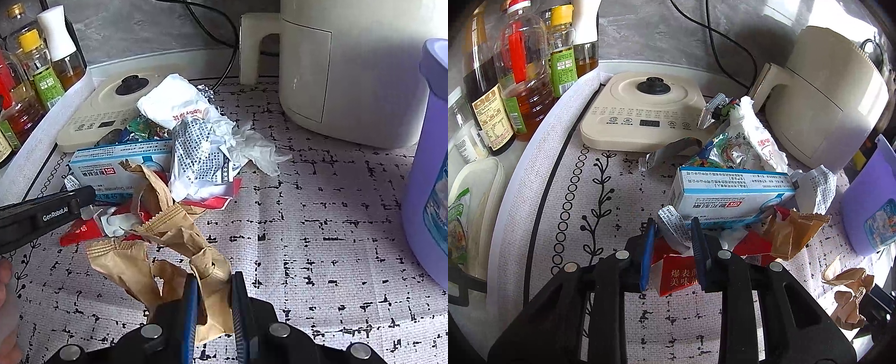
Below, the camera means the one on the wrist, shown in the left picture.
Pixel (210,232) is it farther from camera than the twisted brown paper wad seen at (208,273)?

yes

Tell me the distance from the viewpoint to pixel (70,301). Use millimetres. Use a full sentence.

Along the camera's viewing axis, pixel (70,301) is 190 millimetres out.

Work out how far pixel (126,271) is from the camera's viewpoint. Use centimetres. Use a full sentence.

Measured from the camera, pixel (126,271) is 12.8 centimetres away.

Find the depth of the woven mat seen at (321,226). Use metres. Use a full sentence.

In this image, the depth of the woven mat seen at (321,226) is roughly 0.229 metres.

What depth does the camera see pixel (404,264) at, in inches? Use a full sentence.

The z-distance from the camera to pixel (404,264) is 7.5 inches.

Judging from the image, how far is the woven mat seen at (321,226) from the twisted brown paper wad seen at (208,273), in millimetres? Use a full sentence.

A straight line from the woven mat seen at (321,226) to the twisted brown paper wad seen at (208,273) would be 146 millimetres long.

